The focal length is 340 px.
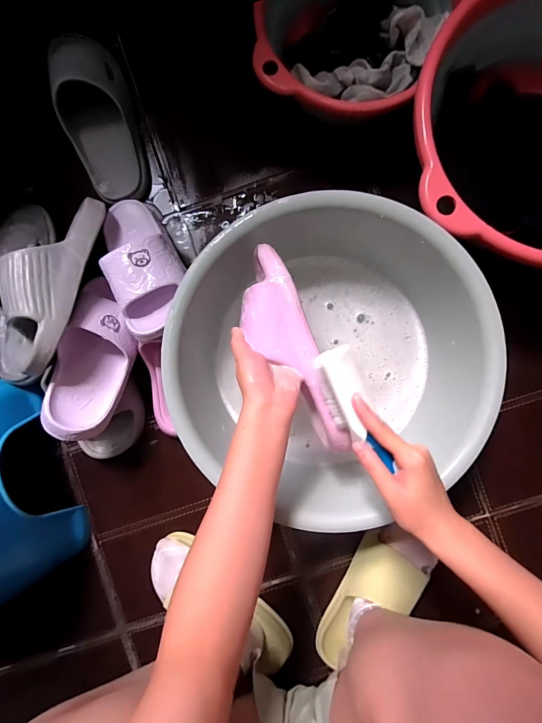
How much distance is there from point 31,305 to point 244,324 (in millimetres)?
260

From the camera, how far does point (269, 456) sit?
324 millimetres

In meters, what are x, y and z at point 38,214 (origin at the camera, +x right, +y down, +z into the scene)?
(-0.362, -0.228, 0.531)

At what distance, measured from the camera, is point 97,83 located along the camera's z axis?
1.627 ft

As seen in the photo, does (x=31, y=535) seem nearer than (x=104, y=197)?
Yes

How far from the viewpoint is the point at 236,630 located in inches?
10.96

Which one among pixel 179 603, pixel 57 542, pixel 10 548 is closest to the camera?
pixel 179 603

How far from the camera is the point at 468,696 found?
0.187 metres

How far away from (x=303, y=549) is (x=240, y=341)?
1.641ft

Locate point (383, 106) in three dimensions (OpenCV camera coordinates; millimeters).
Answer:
(150, -342, 458)

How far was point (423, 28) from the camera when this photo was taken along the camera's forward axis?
0.468m

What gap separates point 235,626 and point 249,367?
22.0 cm

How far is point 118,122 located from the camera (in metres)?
0.520

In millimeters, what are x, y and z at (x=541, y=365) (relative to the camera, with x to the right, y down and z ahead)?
(444, 6, 561)

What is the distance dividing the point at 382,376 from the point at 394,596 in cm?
30.4

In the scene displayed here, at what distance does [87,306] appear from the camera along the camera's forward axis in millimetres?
487

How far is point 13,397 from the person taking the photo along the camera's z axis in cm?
52.9

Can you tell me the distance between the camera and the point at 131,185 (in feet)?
1.789

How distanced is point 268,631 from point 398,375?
44.4 cm

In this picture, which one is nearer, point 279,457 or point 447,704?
point 447,704

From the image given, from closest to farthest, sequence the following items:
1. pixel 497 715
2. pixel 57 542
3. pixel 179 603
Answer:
pixel 497 715, pixel 179 603, pixel 57 542

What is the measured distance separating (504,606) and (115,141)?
0.741 m

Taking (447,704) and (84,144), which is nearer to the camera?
(447,704)
